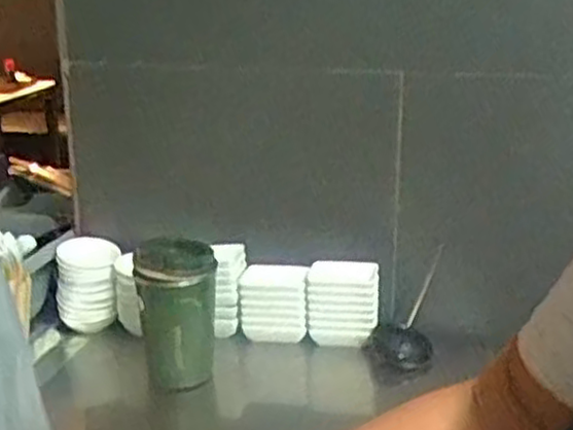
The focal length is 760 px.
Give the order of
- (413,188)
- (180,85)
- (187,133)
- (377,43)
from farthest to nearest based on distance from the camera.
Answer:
(187,133) → (180,85) → (413,188) → (377,43)

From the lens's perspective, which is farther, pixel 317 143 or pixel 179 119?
pixel 179 119

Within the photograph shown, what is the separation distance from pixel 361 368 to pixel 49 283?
1.269ft

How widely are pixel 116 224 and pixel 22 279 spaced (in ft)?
1.13

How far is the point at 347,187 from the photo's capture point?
0.89 meters

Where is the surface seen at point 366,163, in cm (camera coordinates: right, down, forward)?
(9.3, -6.0, 87.8)

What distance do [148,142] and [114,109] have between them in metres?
0.09

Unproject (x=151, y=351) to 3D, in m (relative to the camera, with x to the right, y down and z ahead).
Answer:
(-0.134, 0.136, 0.760)

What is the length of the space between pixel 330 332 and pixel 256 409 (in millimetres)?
140

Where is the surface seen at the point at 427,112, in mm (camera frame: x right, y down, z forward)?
(160, -116, 854)

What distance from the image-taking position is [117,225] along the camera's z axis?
44.50 inches

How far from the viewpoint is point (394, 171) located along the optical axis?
0.87 meters

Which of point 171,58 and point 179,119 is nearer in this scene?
point 171,58

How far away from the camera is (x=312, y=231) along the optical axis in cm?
90.5

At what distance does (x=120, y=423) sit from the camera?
86.3cm

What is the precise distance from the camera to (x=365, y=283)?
33.88 inches

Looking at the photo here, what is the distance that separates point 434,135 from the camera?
2.851 feet

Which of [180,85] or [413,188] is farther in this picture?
[180,85]

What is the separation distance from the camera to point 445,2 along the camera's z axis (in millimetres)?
789

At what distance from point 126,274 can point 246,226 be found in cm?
15.5

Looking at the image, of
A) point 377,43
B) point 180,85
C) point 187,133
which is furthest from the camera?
point 187,133

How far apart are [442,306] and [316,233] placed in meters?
0.18

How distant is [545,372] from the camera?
0.34 metres
